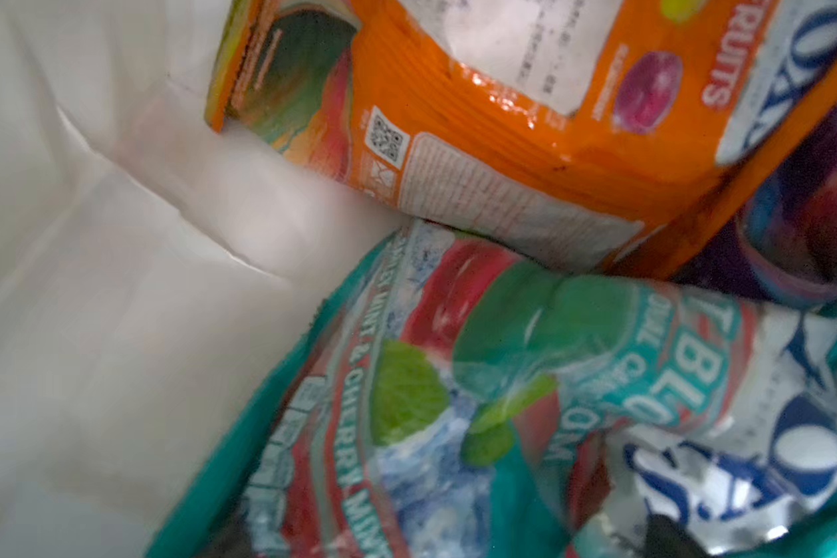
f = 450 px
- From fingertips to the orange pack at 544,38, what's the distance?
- 9.8cm
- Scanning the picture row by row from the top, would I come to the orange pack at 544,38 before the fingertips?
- yes
